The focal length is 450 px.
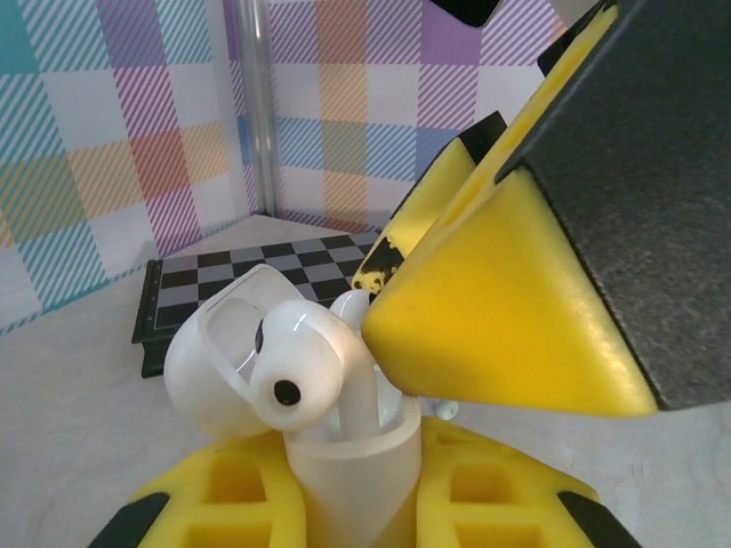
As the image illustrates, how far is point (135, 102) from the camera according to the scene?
1.991 feet

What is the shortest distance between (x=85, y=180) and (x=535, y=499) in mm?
647

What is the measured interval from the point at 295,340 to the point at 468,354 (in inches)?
0.92

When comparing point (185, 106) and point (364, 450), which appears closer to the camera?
point (364, 450)

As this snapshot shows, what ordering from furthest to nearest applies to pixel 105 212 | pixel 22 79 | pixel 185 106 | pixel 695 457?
pixel 185 106, pixel 105 212, pixel 22 79, pixel 695 457

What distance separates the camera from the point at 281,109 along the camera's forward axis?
2.616 feet

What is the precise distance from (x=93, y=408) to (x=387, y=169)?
54.3 cm

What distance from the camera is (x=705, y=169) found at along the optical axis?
4.8 centimetres

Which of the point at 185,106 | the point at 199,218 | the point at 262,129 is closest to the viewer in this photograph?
the point at 185,106

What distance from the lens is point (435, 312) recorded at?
0.061 metres

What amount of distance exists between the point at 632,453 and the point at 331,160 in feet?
2.047

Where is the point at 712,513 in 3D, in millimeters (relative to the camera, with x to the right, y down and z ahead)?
(233, 157, 294)

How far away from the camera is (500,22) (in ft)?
1.918

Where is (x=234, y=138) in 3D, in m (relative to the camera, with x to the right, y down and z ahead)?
(-0.219, -0.241, 0.789)

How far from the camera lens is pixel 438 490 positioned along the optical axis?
0.061 meters

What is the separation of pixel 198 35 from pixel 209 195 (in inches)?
9.63

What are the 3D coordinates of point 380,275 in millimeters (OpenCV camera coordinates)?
(7, 0, 145)

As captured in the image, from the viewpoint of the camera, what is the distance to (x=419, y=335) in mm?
64

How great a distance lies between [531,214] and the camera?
0.049 metres

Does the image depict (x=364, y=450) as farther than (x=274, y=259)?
No

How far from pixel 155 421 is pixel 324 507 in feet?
1.191

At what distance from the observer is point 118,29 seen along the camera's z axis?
0.568 m

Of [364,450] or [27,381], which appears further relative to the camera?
[27,381]
